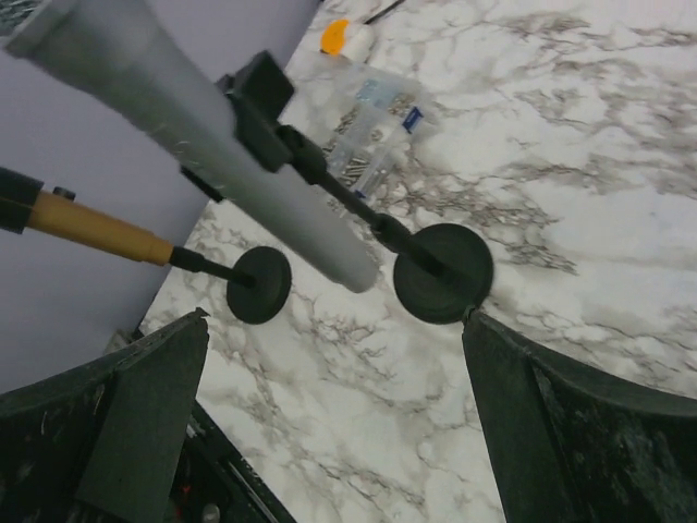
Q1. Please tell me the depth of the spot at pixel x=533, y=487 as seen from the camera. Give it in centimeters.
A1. It's about 9.4 centimeters away.

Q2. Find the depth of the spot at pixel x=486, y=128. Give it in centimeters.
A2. Estimated at 48.8 centimeters.

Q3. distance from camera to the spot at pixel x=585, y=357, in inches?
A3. Approximately 14.7 inches.

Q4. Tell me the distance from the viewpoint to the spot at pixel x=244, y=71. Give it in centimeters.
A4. Roughly 21.4 centimeters from the viewpoint.

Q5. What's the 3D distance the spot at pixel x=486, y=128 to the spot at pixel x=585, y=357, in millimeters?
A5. Best guess: 270 millimeters.

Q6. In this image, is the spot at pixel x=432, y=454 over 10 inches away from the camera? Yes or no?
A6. yes

